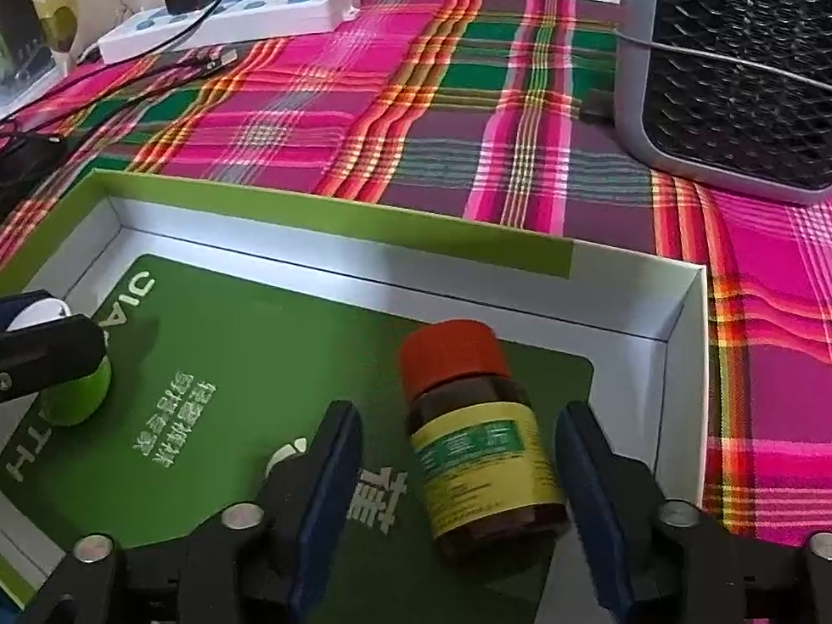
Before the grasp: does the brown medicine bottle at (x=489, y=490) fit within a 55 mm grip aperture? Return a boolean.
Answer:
True
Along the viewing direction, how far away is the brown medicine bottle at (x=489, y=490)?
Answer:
0.097 m
